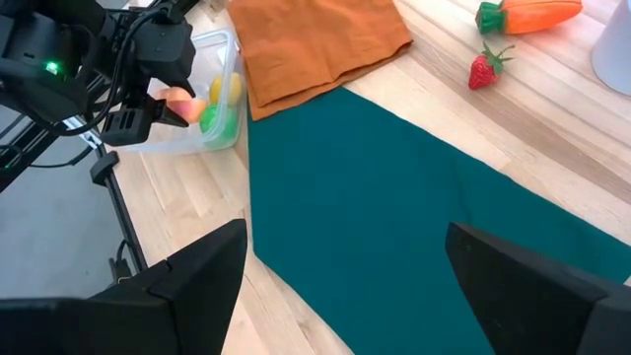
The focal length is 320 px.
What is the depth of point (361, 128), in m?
0.385
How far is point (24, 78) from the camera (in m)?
0.237
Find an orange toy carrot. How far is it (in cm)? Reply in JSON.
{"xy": [520, 16], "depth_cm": 32.9}
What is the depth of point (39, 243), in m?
0.552
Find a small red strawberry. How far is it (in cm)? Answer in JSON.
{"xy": [487, 67], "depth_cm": 32.6}
